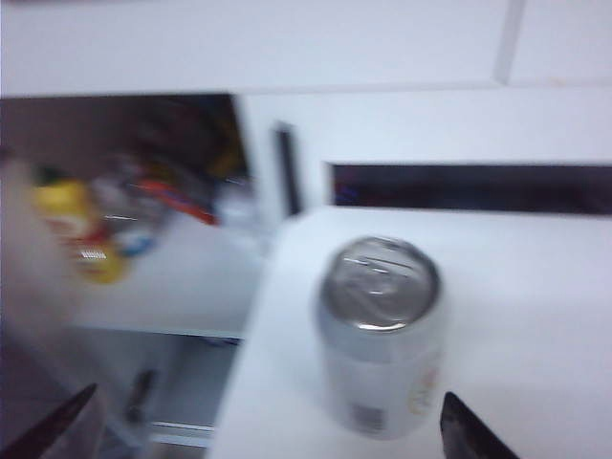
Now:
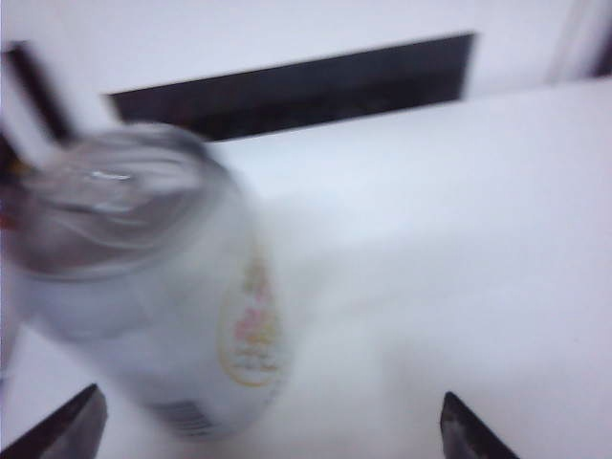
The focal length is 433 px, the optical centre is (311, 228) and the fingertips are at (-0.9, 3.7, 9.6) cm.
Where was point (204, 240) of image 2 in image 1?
[427, 325]
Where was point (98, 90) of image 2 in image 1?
[322, 158]
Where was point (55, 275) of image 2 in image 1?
[345, 320]
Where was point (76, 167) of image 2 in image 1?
[352, 257]
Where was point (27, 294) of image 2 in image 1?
[321, 321]
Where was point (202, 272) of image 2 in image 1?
[422, 344]
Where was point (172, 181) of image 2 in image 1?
[412, 282]
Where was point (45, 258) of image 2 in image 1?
[340, 309]
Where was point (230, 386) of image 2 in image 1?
[405, 411]
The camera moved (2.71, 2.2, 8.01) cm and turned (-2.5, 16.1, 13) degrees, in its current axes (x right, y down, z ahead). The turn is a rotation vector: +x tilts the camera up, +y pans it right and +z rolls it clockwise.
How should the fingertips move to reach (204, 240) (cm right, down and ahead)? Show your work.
Same point in image 1: (427, 325)
Lens distortion: small
Corrected for the turn = (427, 325) rotated by (2.5, -16.1, -13) degrees = (319, 288)
Disparity in x = 319 - 204 = 115 px
Pixels from centre = 319 - 311 = 8 px
Depth = (focal length · move right - pixels from centre · move ahead) / disparity = (433 · 2.71 - 8 · 8.01) / 115 = (1173.43 - 64.08) / 115 = 1109.35 / 115 = 9.6 cm
Right of the camera = (x - centre x) · depth / focal length = (204 - 311) · 9.6 / 433 = -2.4 cm
Down from the camera = (y - centre y) · depth / focal length = (240 - 228) · 9.6 / 433 = 0.3 cm
Offset = (right, down, depth) - fingertips = (-2.4, 0.3, 9.6) - (-0.9, 3.7, 9.6) = (-1.5, -3.4, 0.0) cm
Would the fingertips close on that exact spot? no
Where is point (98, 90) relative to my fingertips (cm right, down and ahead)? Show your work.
Same point in image 1: (322, 158)
Lens distortion: small
Corrected for the turn = (322, 158) rotated by (2.5, -16.1, -13) degrees = (179, 149)
Disparity in x = 179 - 98 = 81 px
Pixels from centre = 179 - 311 = -132 px
Depth = (focal length · move right - pixels from centre · move ahead) / disparity = (433 · 2.71 - (-132) · 8.01) / 81 = (1173.43 - (-1057.32)) / 81 = 2230.75 / 81 = 27.5 cm
Right of the camera = (x - centre x) · depth / focal length = (98 - 311) · 27.5 / 433 = -13.5 cm
Down from the camera = (y - centre y) · depth / focal length = (90 - 228) · 27.5 / 433 = -8.8 cm
Offset = (right, down, depth) - fingertips = (-13.5, -8.8, 27.5) - (-0.9, 3.7, 9.6) = (-12.6, -12.5, 17.9) cm
Would the fingertips close on that exact spot? no
